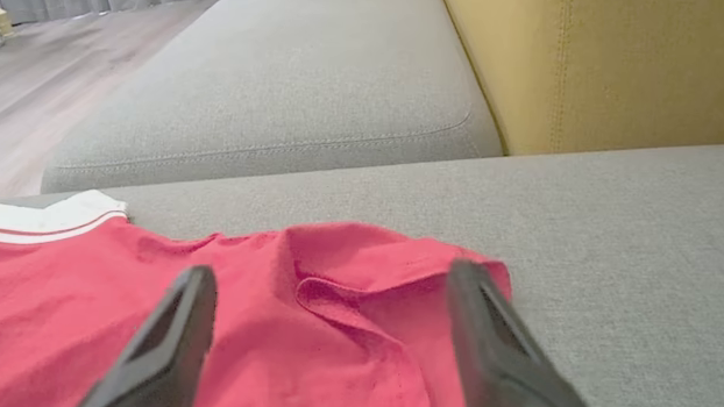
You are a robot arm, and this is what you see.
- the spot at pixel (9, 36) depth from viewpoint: 3481 mm.
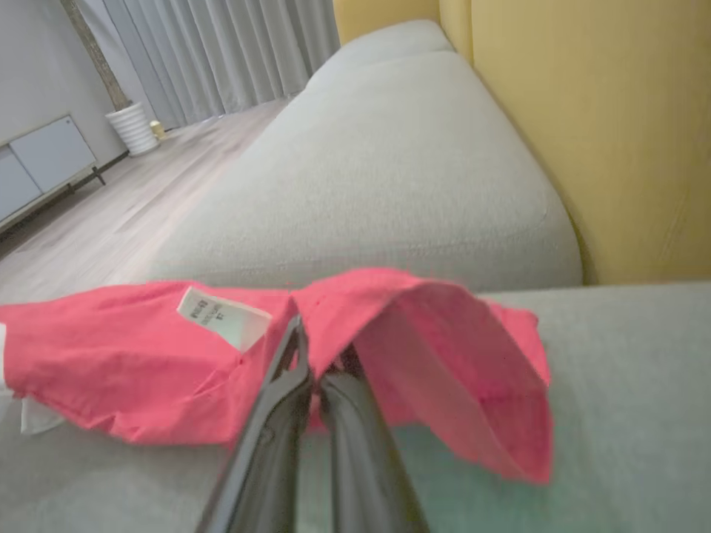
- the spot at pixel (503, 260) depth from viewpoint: 393 mm.
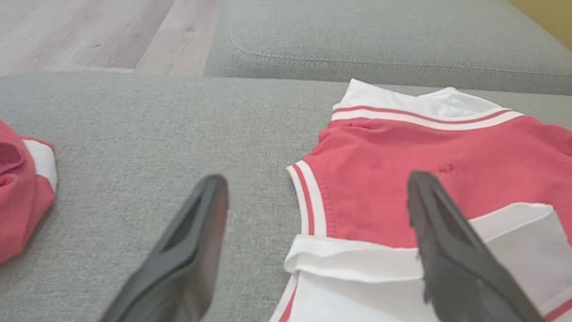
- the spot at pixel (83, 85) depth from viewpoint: 426 mm.
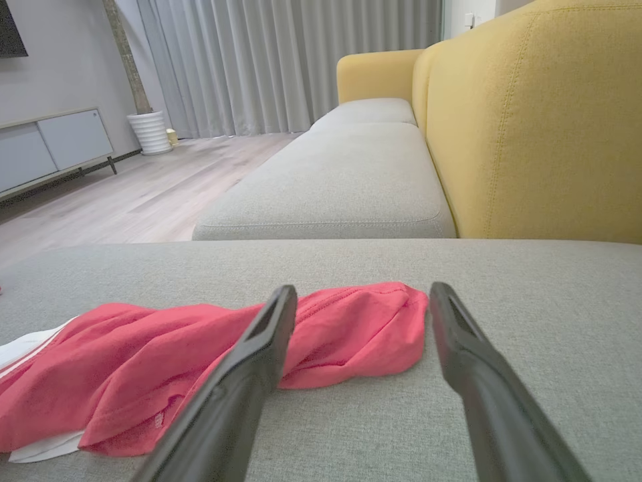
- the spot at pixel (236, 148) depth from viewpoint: 3361 mm.
